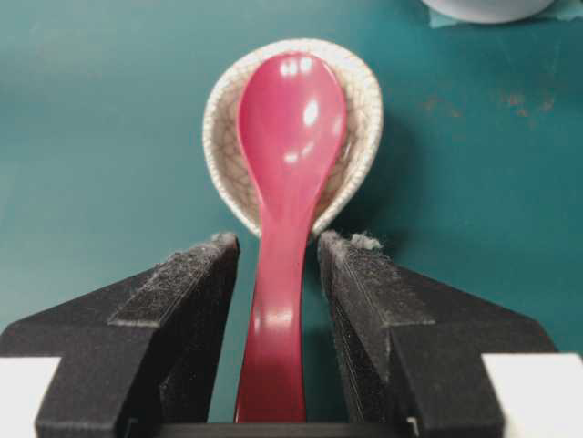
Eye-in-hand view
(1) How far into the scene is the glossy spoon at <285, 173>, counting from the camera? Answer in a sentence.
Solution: The picture puts the glossy spoon at <285, 173> at a depth of 194 millimeters.
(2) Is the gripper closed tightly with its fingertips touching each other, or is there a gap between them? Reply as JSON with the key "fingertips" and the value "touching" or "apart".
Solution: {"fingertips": "apart"}
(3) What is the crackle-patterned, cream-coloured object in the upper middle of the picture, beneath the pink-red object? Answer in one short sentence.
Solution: It is a small cream-coloured dish with a crackle pattern.
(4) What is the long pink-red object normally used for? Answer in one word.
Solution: Eating
